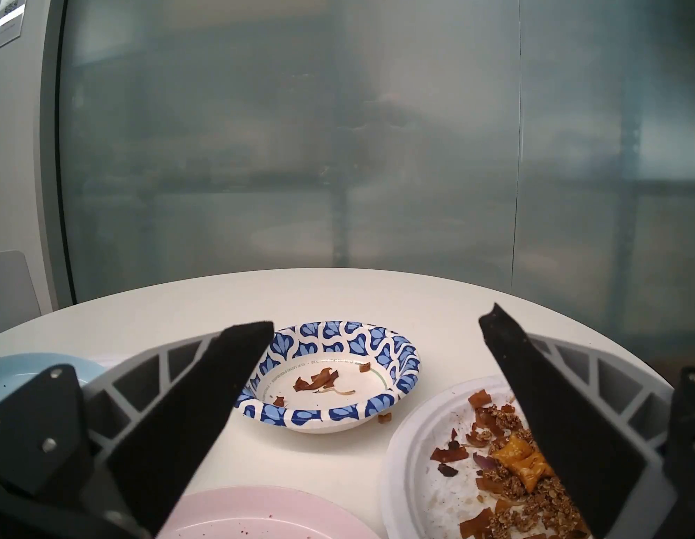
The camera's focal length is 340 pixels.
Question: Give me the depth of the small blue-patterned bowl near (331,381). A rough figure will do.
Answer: I'd estimate 37 centimetres.

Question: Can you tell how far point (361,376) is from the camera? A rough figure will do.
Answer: Estimated at 37 centimetres.

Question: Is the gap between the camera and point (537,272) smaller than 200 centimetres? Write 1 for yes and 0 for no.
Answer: 1

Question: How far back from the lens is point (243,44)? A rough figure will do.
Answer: That's 79 centimetres.

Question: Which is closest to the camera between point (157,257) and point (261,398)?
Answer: Point (261,398).

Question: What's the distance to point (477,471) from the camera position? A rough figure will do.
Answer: That's 24 centimetres.

